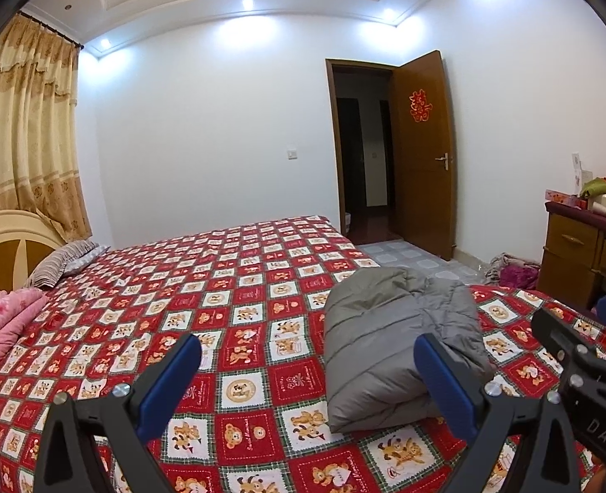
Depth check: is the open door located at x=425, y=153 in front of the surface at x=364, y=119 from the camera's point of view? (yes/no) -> Yes.
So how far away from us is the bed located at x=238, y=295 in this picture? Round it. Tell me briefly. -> Roughly 0.7 m.
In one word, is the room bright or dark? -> Bright
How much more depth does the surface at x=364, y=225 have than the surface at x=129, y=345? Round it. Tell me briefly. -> About 3.1 m further away.
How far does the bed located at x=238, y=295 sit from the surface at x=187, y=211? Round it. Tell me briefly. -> They're about 1.9 m apart.
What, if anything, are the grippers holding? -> Nothing, they are empty
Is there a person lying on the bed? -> No, nobody is lying on the bed.
